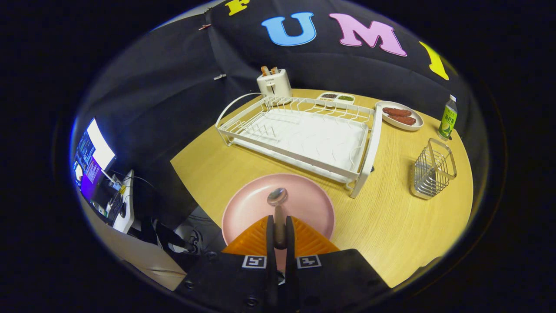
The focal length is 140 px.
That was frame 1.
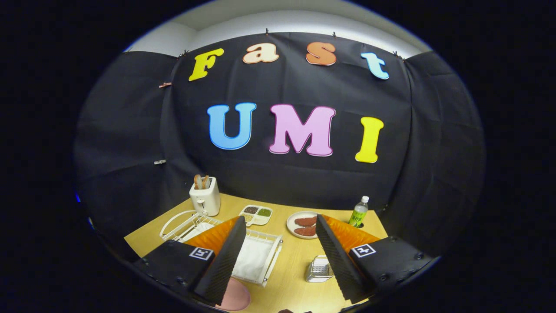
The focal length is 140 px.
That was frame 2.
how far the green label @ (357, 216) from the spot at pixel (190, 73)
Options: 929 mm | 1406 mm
1406 mm
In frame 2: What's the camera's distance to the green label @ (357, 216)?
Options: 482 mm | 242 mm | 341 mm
482 mm
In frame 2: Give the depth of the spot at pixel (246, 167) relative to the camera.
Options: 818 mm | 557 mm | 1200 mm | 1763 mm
818 mm
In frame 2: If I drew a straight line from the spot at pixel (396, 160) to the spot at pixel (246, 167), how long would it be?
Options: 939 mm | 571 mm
939 mm
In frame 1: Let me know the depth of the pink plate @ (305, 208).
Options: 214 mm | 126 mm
214 mm
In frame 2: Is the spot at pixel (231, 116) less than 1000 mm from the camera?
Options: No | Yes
Yes
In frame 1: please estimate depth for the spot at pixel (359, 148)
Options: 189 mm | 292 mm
292 mm
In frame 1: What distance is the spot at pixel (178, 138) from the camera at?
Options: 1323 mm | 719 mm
719 mm
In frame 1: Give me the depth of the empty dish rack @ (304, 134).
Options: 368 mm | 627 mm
368 mm
